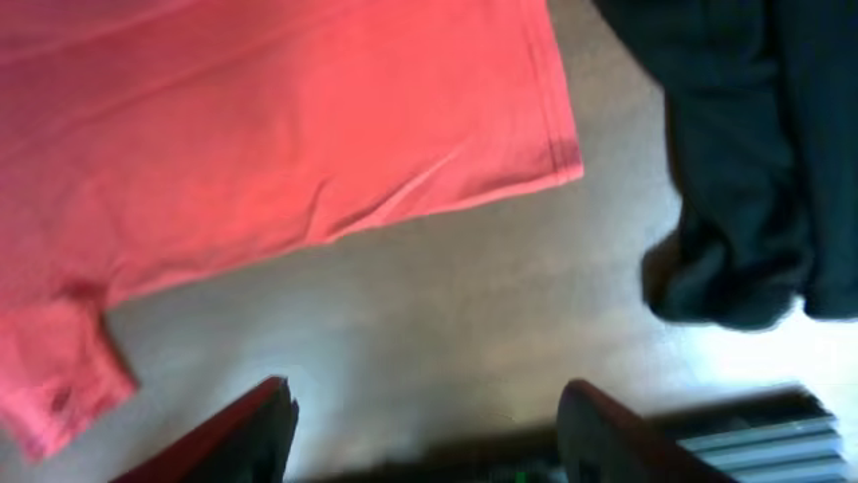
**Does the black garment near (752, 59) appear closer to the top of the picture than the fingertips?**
Yes.

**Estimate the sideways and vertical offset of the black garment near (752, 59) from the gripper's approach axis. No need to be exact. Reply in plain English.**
Aligning the claw with the black garment near (752, 59) in the gripper's frame takes 0.16 meters to the right and 0.06 meters up.

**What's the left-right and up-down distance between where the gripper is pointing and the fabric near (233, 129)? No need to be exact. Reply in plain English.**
Move 0.13 meters to the left and 0.02 meters up.

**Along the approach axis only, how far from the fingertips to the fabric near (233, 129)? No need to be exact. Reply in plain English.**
It's 0.22 meters.

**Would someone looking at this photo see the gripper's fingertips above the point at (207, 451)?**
Yes.

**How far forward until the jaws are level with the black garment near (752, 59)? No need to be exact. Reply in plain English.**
About 0.17 meters.

